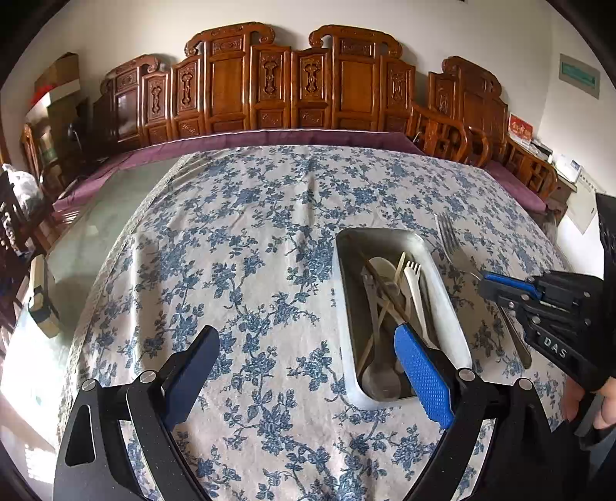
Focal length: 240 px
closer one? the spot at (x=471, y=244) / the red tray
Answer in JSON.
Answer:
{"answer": null}
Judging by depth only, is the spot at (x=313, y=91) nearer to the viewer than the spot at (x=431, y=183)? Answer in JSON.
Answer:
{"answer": false}
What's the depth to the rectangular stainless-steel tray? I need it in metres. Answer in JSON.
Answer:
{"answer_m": 0.23}
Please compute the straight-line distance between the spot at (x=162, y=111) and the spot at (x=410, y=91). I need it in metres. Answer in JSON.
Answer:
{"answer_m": 1.45}
